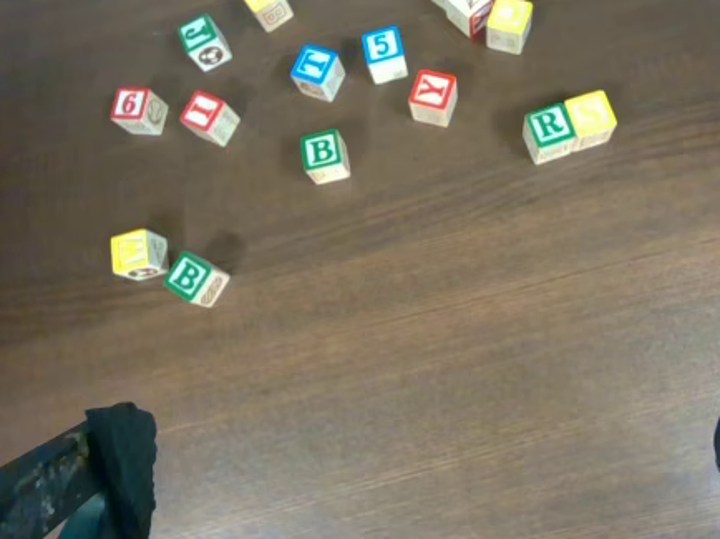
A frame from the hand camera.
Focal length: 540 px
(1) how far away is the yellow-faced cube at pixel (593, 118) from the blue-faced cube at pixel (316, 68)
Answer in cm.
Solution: Approx. 22.1 cm
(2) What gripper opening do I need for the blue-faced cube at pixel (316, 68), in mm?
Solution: Approx. 42 mm
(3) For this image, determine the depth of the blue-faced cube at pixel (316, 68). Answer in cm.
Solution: Approx. 43.7 cm
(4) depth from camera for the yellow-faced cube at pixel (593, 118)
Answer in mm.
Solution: Approx. 396 mm
